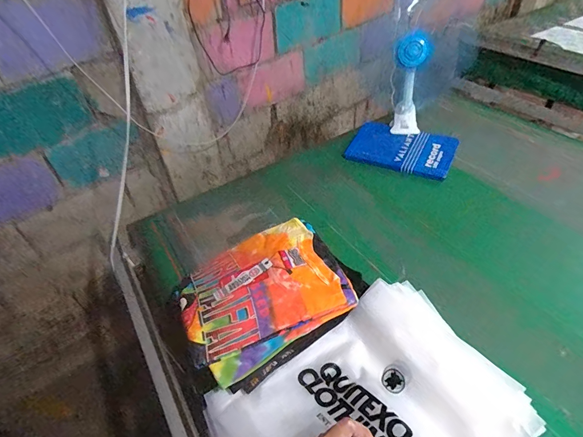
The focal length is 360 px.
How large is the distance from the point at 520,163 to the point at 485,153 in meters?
0.10

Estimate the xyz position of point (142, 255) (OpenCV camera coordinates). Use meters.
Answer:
(-0.374, 0.094, 0.883)

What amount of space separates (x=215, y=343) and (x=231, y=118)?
137.9 cm

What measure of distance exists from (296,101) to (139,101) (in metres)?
0.86

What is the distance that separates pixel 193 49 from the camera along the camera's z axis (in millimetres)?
1532

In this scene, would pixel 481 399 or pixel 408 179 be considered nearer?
pixel 481 399

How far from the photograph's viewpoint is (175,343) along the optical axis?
68.3 centimetres

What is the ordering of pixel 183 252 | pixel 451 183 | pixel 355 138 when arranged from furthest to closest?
pixel 355 138 > pixel 451 183 > pixel 183 252

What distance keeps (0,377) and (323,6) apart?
2.38 metres

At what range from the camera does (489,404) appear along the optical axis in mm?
476

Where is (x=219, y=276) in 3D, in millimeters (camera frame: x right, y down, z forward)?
(-133, 107, 653)

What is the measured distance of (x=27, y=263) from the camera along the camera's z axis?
142.7 centimetres

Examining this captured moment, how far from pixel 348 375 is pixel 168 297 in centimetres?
42.4

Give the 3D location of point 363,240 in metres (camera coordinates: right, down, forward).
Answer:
(0.170, 0.052, 0.851)

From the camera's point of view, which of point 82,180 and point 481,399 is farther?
point 82,180

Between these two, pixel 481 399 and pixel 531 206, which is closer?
pixel 481 399

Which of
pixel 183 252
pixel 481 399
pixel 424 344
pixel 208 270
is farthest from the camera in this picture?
pixel 183 252

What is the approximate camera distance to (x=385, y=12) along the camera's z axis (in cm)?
216.7

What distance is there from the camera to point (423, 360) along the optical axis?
1.801ft

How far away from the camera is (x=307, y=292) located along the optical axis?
59.5cm

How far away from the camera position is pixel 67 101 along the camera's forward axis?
1280 millimetres

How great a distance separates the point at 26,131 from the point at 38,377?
1.12 meters

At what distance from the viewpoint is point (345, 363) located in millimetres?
583
